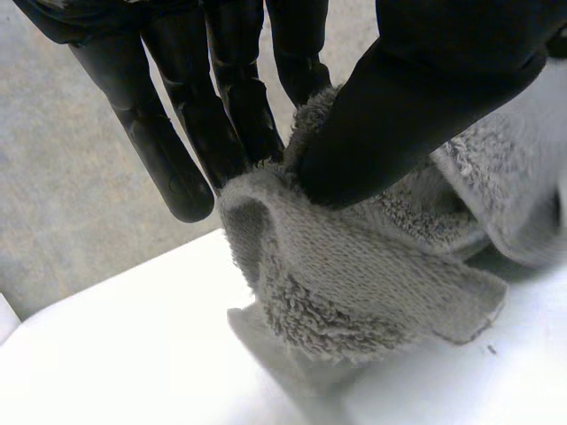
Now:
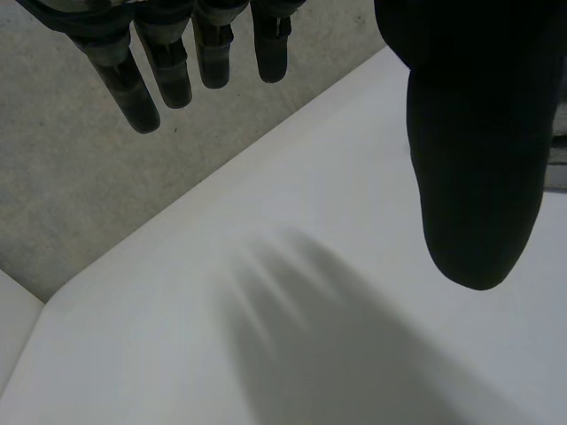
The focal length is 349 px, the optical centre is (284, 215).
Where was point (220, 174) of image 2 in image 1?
[203, 240]
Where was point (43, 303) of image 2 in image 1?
[21, 321]
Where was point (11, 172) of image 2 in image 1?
[31, 204]
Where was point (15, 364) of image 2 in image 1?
out of view
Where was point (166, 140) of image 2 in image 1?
[165, 203]
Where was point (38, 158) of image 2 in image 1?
[57, 197]
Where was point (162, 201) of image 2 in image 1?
[149, 253]
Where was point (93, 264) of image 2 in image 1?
[74, 295]
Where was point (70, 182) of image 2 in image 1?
[76, 222]
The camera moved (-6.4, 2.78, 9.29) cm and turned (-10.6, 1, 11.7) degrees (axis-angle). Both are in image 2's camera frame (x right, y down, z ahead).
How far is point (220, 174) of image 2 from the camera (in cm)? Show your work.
Same point in image 1: (203, 240)
Lens distortion: small
Corrected for the turn = (203, 240) rotated by (10.6, -1, -11.7) degrees = (197, 192)
Shift in x = 197 - 220 = -23 px
Pixels from centre = 197 - 284 = -87 px
Depth = (focal length · move right - pixels from centre · move ahead) / shift = (349 · (-6.4) - (-87) · 9.29) / (-23) = (-2233.6 - (-808.23)) / (-23) = -1425.37 / (-23) = 62.0 cm
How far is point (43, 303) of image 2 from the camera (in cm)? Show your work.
Same point in image 1: (21, 321)
Lens distortion: small
Corrected for the turn = (21, 321) rotated by (10.6, -1, -11.7) degrees = (45, 304)
Shift in x = 45 - 43 = 2 px, too small to triangulate
Depth ≈ 57.2 cm
